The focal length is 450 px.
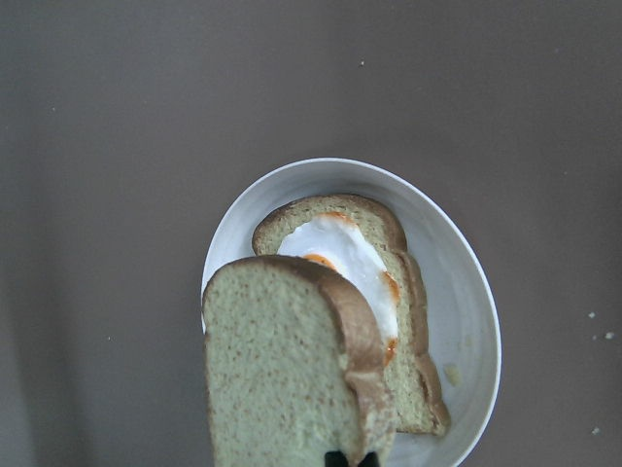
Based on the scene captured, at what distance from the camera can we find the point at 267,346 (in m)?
0.15

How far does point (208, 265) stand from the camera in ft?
1.04

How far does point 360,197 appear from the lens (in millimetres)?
257

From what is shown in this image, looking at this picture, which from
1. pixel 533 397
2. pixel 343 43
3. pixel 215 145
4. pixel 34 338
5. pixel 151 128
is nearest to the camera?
pixel 533 397

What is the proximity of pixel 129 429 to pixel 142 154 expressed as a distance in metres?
0.26

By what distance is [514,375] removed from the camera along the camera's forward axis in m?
0.24

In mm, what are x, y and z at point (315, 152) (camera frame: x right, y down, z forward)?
(2, -52, 293)

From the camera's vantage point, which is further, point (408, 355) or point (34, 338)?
point (34, 338)

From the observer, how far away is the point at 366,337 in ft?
0.45

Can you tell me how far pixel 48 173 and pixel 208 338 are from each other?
0.39 metres

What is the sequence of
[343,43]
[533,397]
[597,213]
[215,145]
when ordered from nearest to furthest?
[597,213]
[533,397]
[343,43]
[215,145]

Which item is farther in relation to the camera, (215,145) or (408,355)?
(215,145)

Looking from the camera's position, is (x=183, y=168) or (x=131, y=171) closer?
(x=183, y=168)

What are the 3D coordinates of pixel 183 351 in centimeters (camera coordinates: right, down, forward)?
(-10.9, 10.1, 37.9)

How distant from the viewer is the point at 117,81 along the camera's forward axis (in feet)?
1.29

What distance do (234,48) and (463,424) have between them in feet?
0.93

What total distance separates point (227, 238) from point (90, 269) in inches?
8.08

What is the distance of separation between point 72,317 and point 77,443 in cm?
14.0

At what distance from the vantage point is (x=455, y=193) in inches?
9.74

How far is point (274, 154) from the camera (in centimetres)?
31.0

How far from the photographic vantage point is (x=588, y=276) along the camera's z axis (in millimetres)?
217

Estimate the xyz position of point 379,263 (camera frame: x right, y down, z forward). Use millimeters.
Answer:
(37, 17, 248)

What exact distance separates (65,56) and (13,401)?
1.378 feet
